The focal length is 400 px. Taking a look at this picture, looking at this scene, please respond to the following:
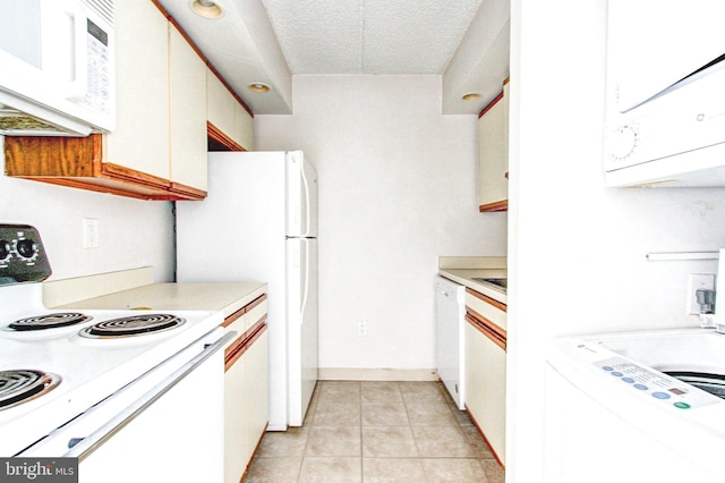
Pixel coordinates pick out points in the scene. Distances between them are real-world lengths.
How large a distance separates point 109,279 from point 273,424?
1.24 meters

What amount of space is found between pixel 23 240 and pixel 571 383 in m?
1.63

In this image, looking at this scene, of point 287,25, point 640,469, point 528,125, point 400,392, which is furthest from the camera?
point 400,392

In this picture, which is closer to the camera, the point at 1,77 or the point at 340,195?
the point at 1,77

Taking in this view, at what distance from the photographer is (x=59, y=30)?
38.9 inches

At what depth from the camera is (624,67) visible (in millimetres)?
1039

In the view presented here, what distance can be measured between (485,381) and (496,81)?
1.86 m

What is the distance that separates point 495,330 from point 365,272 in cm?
149

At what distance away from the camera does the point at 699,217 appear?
120 cm

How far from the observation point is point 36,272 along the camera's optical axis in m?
1.27

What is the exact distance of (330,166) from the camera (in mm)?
3213

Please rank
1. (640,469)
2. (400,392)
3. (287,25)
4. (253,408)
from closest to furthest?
1. (640,469)
2. (253,408)
3. (287,25)
4. (400,392)

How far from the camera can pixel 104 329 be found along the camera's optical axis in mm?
1079

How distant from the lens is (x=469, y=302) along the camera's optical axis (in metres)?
2.33

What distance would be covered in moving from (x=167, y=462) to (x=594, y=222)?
4.30ft

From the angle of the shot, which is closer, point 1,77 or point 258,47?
point 1,77

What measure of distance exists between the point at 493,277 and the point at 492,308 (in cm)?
91

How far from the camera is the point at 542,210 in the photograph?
3.88 ft

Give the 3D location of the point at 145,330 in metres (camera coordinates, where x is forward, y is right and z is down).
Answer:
(1.09, -0.60, 0.24)

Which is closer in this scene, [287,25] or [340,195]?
[287,25]

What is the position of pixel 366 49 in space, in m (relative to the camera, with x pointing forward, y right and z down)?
(2.77, 0.03, -1.34)

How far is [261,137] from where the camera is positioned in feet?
10.6

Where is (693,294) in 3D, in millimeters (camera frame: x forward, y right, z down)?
(1196, 999, 159)
